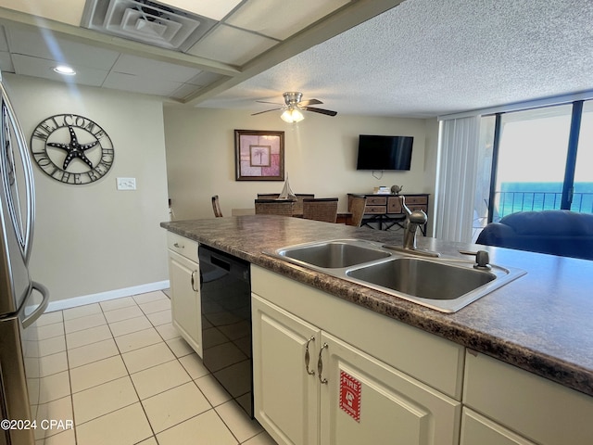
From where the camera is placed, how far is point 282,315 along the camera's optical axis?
1.18m

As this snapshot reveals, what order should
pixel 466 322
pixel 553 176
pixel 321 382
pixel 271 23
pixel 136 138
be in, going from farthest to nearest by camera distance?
pixel 553 176 → pixel 136 138 → pixel 271 23 → pixel 321 382 → pixel 466 322

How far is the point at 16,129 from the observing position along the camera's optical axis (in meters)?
1.24

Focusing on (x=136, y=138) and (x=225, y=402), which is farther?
(x=136, y=138)

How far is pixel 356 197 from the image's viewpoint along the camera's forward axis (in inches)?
182

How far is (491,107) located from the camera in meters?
4.55

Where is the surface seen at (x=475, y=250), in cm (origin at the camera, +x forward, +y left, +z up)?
(138, -80, -13)

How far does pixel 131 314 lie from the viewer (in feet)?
9.37

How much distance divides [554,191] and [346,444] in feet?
19.1

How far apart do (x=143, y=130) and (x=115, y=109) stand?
30 cm

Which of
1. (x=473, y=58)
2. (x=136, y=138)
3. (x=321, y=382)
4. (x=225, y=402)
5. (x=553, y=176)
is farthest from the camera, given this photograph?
(x=553, y=176)

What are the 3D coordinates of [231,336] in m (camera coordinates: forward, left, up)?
(1.55, 0.33, -0.57)

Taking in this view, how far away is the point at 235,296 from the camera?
4.84 ft

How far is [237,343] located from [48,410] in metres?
1.10

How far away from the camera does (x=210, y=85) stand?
10.6 feet

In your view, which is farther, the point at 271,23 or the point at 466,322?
the point at 271,23

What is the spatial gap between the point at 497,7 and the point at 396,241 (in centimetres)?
163

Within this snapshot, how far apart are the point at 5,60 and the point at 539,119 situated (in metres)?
6.33

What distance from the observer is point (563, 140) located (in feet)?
13.8

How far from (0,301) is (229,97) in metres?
3.37

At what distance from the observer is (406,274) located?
49.6 inches

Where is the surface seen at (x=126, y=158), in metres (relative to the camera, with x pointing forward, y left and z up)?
(3.22, 1.78, 0.66)
